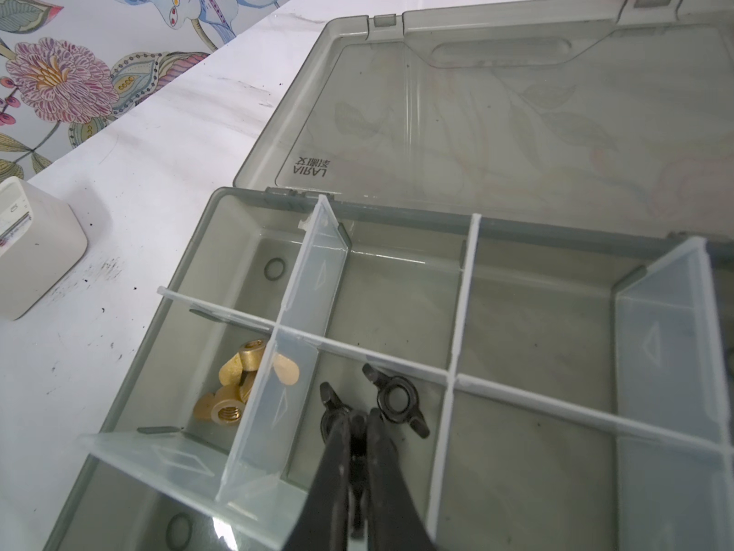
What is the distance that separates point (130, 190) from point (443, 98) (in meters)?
0.282

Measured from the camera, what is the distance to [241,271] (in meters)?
0.207

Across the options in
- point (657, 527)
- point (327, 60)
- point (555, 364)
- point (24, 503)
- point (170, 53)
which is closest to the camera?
point (657, 527)

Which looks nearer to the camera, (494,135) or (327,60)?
(494,135)

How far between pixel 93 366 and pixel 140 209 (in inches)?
4.85

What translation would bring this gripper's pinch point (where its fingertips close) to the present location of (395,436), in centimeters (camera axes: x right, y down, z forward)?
(1.9, 3.0, 6.3)

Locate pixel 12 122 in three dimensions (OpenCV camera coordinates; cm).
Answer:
(-39.3, -15.8, 31.6)

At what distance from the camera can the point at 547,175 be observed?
0.190 meters

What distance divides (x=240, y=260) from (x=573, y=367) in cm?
19.9

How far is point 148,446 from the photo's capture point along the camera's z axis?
0.474 ft

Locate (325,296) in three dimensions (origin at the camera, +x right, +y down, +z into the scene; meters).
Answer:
(-0.024, 0.011, 0.174)

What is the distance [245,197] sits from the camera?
0.179 meters

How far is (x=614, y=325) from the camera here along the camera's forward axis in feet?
0.512

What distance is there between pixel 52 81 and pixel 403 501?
49.1cm

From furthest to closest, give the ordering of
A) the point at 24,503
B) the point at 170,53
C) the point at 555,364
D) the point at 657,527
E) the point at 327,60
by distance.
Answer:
the point at 170,53 > the point at 327,60 > the point at 24,503 > the point at 555,364 > the point at 657,527

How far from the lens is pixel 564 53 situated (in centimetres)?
21.9

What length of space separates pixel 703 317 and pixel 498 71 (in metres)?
0.196

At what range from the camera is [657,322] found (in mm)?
126

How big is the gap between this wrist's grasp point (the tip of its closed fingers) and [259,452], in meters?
0.060

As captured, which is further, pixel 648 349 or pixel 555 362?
pixel 555 362

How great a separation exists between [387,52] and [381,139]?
0.094 metres

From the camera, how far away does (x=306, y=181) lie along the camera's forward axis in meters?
0.201

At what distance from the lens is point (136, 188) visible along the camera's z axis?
0.882 feet

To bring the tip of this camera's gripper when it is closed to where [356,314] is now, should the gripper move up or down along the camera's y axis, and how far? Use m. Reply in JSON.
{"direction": "up", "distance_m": 0.025}

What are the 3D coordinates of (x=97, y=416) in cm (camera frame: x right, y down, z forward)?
(-17.7, 8.6, 19.9)

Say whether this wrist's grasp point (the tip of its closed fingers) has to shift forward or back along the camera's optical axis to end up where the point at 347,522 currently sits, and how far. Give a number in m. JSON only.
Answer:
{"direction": "back", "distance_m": 0.030}

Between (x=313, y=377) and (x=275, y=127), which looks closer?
(x=313, y=377)
